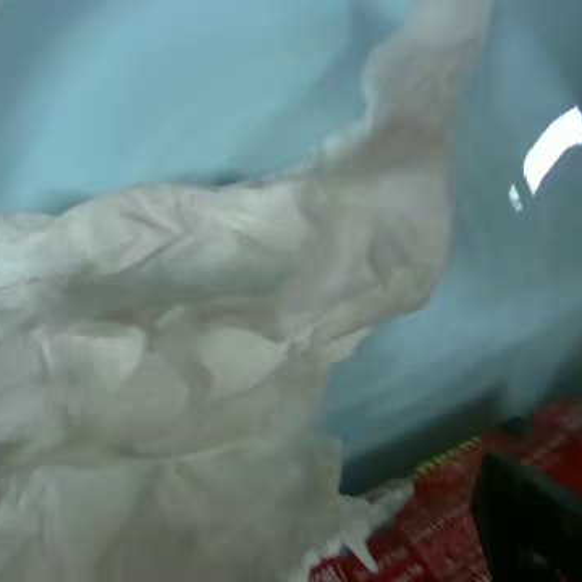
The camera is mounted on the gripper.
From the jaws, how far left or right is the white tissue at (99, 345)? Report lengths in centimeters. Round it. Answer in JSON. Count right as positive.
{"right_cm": -3}
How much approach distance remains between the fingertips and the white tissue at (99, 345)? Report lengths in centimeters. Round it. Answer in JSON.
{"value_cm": 3}
